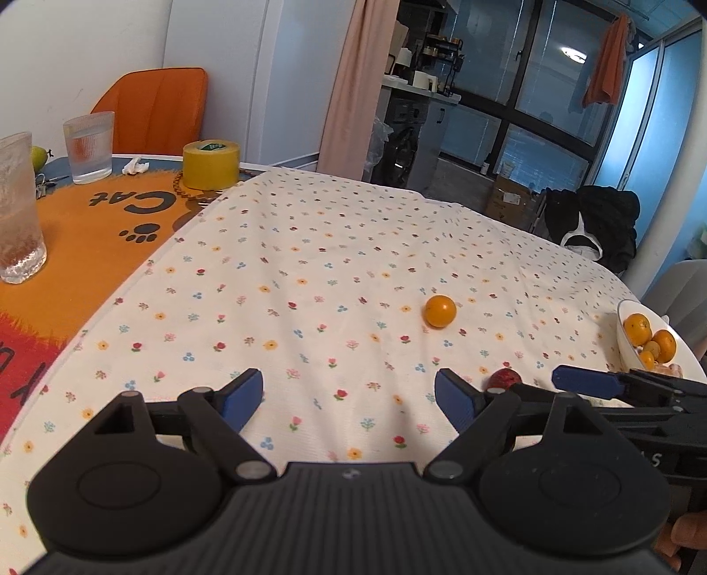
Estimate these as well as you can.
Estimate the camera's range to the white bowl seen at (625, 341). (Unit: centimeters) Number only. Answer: 24.6
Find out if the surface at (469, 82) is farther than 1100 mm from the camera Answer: yes
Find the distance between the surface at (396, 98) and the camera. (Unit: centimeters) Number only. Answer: 141.6
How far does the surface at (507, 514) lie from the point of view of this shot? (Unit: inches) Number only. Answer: 1.7
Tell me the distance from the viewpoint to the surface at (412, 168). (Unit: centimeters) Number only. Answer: 204.7
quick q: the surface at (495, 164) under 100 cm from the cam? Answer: no
